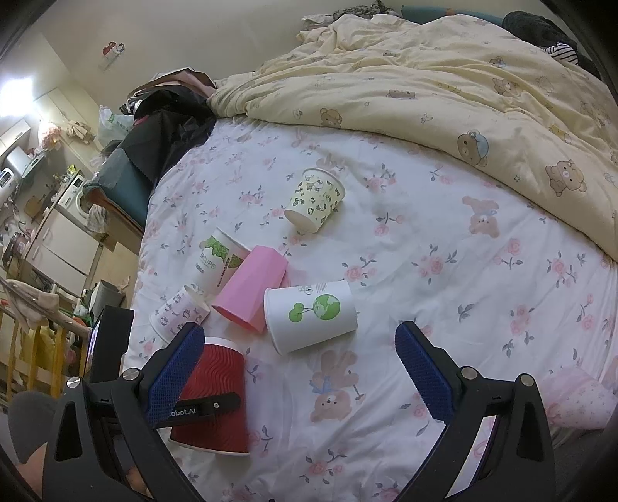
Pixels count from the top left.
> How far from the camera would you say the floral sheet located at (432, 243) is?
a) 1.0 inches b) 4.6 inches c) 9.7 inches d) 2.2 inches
c)
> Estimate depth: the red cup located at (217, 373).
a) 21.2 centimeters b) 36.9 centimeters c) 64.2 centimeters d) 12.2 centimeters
a)
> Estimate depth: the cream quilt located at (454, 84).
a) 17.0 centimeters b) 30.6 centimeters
b)
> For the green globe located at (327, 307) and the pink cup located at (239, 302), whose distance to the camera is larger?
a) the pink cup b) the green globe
a)
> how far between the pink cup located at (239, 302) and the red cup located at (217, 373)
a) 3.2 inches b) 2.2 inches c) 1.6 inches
a)
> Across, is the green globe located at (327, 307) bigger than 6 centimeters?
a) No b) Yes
a)
